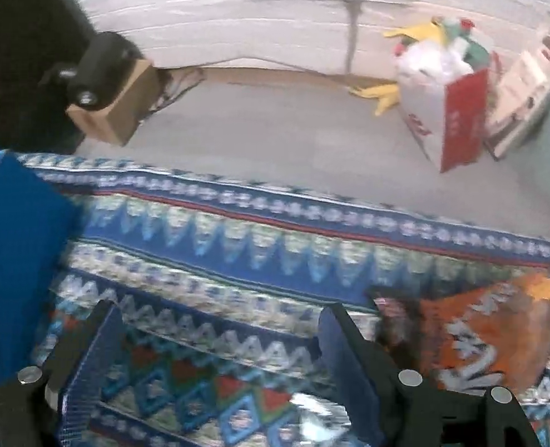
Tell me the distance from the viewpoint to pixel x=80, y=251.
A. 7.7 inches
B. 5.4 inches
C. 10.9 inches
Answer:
C
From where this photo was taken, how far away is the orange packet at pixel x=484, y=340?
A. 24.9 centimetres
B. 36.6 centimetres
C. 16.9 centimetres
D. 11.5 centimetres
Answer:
C
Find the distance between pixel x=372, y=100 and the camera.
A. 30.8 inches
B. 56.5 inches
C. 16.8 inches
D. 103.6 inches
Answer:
A
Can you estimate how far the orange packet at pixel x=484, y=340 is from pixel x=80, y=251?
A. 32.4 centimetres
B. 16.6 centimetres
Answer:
A
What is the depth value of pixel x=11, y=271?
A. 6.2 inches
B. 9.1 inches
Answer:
B
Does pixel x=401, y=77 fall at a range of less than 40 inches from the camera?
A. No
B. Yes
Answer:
B
